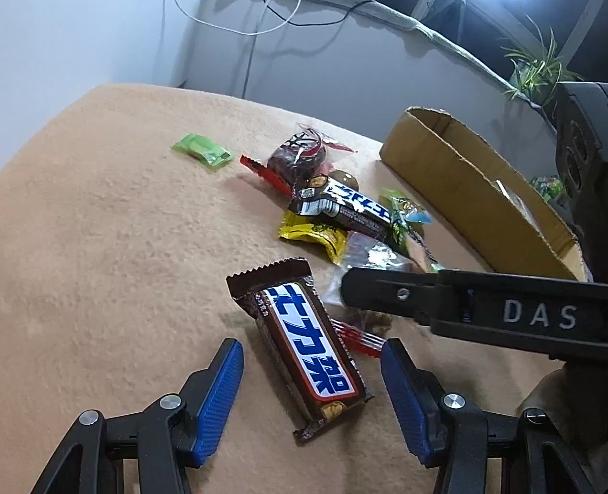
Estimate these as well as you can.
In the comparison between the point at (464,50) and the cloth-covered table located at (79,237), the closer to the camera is the cloth-covered table located at (79,237).
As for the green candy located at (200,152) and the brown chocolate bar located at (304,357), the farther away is the green candy.
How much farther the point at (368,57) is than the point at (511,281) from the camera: 0.504m.
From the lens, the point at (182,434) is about 0.063m away.
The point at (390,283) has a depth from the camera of 0.119m.
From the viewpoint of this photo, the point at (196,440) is 0.062m away.
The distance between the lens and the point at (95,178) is 0.155m.
